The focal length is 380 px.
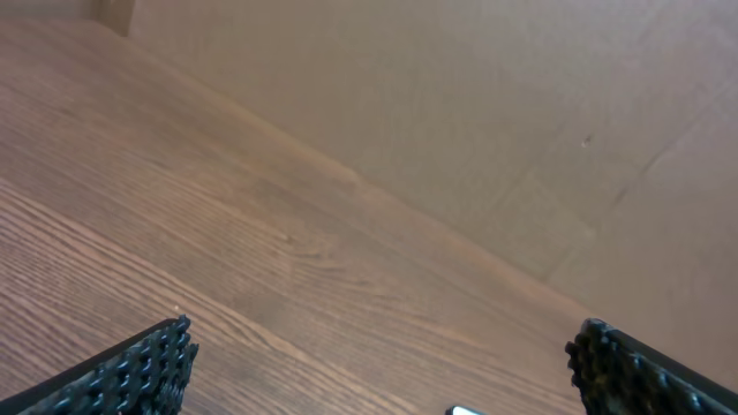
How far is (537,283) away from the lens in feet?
2.05

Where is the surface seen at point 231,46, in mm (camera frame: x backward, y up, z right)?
(-589, 256, -220)

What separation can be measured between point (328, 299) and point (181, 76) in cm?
46.2

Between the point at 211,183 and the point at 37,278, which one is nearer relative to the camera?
the point at 37,278

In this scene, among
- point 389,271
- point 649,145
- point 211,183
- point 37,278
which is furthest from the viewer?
point 649,145

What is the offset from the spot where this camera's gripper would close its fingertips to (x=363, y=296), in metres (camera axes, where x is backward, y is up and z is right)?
(-0.287, -0.057, -0.006)

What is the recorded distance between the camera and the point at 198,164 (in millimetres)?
427

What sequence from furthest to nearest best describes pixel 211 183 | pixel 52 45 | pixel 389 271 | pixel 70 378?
1. pixel 52 45
2. pixel 389 271
3. pixel 211 183
4. pixel 70 378

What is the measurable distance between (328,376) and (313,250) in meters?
0.15

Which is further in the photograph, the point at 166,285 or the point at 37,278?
the point at 166,285

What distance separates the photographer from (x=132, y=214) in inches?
12.54

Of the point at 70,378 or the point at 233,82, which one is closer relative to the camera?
the point at 70,378

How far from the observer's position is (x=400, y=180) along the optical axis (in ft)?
2.06

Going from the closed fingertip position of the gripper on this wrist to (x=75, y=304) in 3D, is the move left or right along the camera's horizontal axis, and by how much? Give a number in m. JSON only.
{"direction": "left", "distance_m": 0.188}

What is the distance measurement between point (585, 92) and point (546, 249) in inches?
10.08

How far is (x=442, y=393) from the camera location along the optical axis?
1.079 ft

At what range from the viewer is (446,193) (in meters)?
0.62

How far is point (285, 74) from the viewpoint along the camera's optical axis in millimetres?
591

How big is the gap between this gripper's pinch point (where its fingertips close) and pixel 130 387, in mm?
51

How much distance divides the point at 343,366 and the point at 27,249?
238mm

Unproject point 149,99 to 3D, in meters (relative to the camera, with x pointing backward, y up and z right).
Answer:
(-0.486, 0.142, -0.289)

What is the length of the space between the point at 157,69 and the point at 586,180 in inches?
26.96

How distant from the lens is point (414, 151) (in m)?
0.60

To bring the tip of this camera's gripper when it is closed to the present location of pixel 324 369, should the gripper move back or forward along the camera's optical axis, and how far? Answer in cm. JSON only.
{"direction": "forward", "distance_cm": 19.5}

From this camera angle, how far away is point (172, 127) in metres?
0.46

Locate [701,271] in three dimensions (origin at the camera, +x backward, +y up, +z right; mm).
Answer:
(-601, -103, 537)

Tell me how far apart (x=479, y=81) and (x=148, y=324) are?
0.51m
